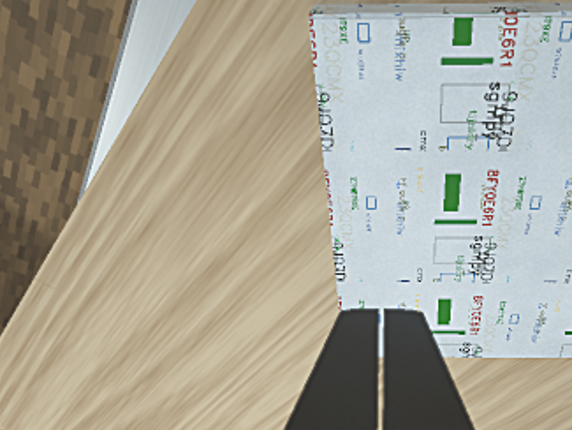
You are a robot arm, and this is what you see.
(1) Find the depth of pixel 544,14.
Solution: approx. 0.136 metres
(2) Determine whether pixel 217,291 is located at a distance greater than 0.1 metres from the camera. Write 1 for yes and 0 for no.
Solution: 1
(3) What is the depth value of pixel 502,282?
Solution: approx. 0.186 metres
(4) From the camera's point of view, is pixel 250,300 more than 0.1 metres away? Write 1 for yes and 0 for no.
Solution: 1
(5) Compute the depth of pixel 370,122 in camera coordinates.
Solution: approx. 0.162 metres
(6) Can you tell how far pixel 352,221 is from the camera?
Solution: approx. 0.184 metres
